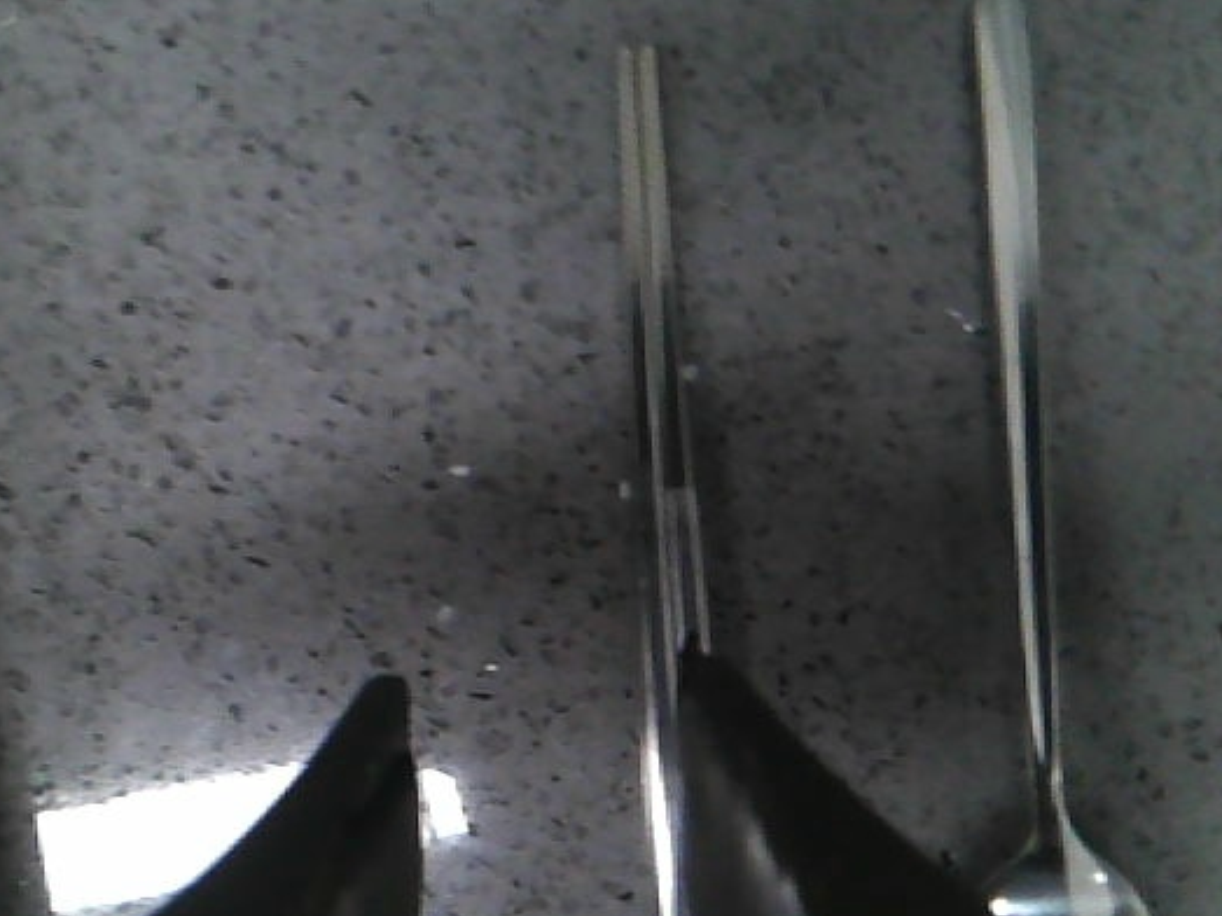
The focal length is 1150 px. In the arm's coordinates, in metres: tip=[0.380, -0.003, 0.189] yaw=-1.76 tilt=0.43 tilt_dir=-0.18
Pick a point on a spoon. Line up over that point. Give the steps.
Spoon: at (1054, 886)
Where the gripper would land: (552, 664)
Gap right in the picture ≈ 0.080 m
Gap up in the picture ≈ -0.038 m
Picture right, in the arm's axes = (cos(yaw), sin(yaw)) = (cos(-1.76), sin(-1.76)) = (-0.188, -0.982)
Picture up, in the arm's axes = (-sin(yaw), cos(yaw)) = (0.982, -0.188)
Move = gap right × picture right + gap up × picture up = 0.080 × (-0.188, -0.982) + (-0.038) × (0.982, -0.188) = (-0.052, -0.071) m
New position = tip + move = (0.380, -0.003) + (-0.052, -0.071) = (0.328, -0.074) m
Distance to move = √((-0.052)² + (-0.071)²) = 0.088 m
Lined up before moving (within 0.02 m)? 0.088 ≥ 0.02, so no
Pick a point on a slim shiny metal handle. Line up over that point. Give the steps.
Slim shiny metal handle: at (1003, 45)
Where the gripper would land: (552, 664)
Gap right in the picture ≈ 0.078 m
Gap up in the picture ≈ 0.102 m
Picture right, in the arm's axes = (cos(yaw), sin(yaw)) = (cos(-1.76), sin(-1.76)) = (-0.188, -0.982)
Picture up, in the arm's axes = (-sin(yaw), cos(yaw)) = (0.982, -0.188)
Move = gap right × picture right + gap up × picture up = 0.078 × (-0.188, -0.982) + 0.102 × (0.982, -0.188) = (0.085, -0.096) m
New position = tip + move = (0.380, -0.003) + (0.085, -0.096) = (0.465, -0.099) m
Distance to move = √(0.085² + (-0.096)²) = 0.128 m
Lined up before moving (within 0.02 m)? 0.128 ≥ 0.02, so no
